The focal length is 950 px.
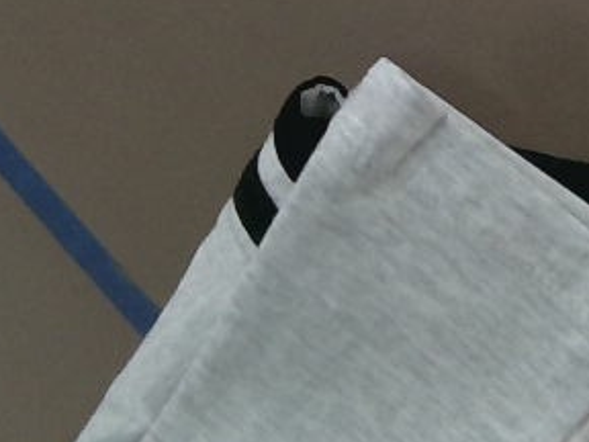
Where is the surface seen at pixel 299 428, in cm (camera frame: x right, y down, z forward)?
(0.2, 5.5, 26.1)

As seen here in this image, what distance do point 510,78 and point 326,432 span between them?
0.345ft

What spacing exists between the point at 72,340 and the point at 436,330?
11.7cm

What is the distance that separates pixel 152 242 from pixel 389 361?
82 millimetres

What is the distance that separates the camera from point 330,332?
0.819 ft

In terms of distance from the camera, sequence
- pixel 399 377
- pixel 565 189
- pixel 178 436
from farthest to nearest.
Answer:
pixel 178 436
pixel 399 377
pixel 565 189

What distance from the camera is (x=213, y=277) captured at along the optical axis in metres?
0.265

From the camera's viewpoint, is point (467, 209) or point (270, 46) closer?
point (467, 209)

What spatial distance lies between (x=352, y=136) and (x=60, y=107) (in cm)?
10.7

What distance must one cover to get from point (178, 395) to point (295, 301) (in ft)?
0.150

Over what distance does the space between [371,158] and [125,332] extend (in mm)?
102

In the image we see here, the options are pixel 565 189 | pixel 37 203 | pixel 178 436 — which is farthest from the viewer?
pixel 37 203

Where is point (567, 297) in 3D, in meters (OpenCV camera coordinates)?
(0.066, 0.019, 0.228)

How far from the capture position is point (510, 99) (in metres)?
0.241

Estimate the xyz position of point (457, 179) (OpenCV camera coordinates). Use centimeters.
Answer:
(4.0, -1.0, 22.9)

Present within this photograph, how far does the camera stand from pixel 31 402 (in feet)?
1.006

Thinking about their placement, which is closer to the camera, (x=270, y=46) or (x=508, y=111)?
(x=508, y=111)

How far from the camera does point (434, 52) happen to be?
24.8 centimetres

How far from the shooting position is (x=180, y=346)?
0.273 metres

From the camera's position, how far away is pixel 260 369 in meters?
0.259

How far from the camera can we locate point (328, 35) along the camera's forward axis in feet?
0.851

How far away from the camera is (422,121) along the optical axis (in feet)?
0.745

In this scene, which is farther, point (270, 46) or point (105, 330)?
point (105, 330)
